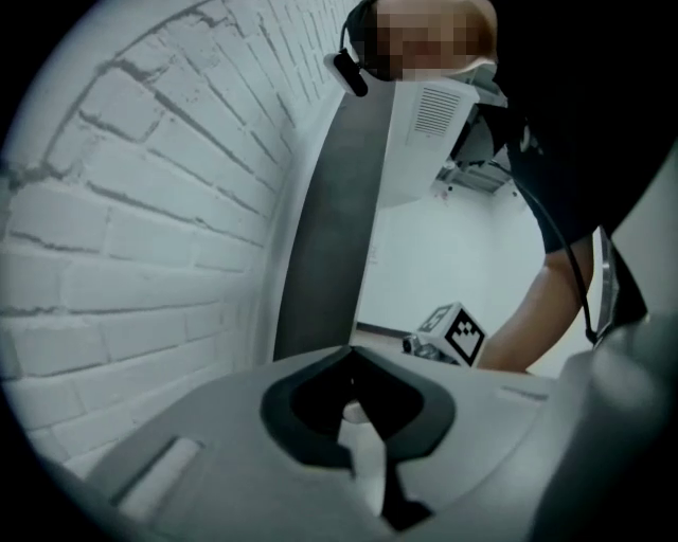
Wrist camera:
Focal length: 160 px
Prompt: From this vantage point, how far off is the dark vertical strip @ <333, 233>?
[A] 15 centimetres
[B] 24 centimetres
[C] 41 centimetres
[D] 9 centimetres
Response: [C]

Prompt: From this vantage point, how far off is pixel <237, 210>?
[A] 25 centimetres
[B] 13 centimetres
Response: [A]

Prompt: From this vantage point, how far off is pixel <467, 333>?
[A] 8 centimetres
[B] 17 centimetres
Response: [B]

